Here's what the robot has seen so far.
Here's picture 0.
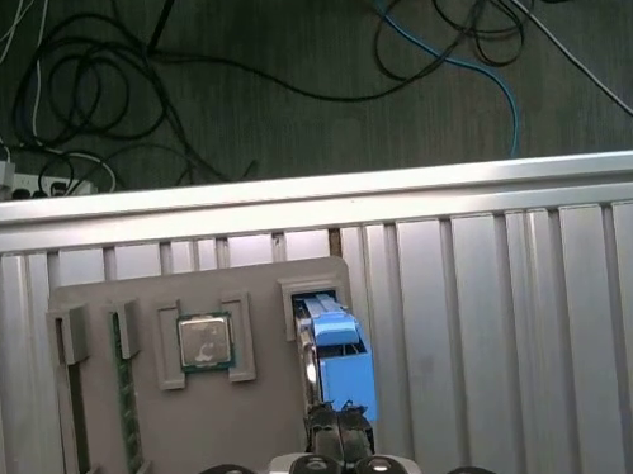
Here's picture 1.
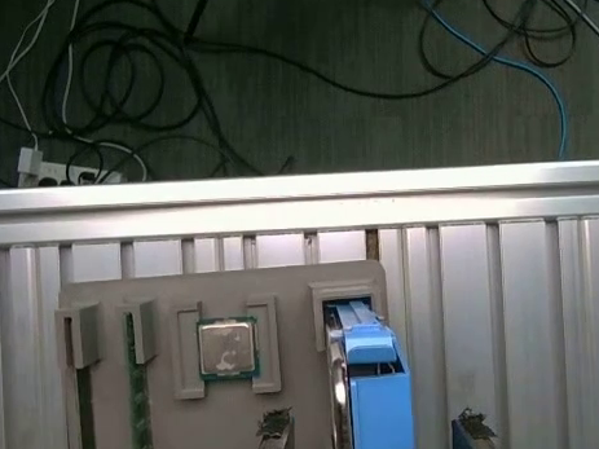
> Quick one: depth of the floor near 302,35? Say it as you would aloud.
One hundred eighteen centimetres.
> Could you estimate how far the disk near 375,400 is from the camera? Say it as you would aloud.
Seventeen centimetres.
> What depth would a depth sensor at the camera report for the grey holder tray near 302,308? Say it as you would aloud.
Thirty-two centimetres.
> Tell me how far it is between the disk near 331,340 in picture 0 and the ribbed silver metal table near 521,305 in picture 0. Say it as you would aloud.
Twenty-two centimetres.
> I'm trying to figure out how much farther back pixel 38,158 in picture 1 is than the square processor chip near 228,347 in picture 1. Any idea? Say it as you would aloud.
Eighty-six centimetres.
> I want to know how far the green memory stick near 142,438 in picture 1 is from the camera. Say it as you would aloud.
Thirty-one centimetres.
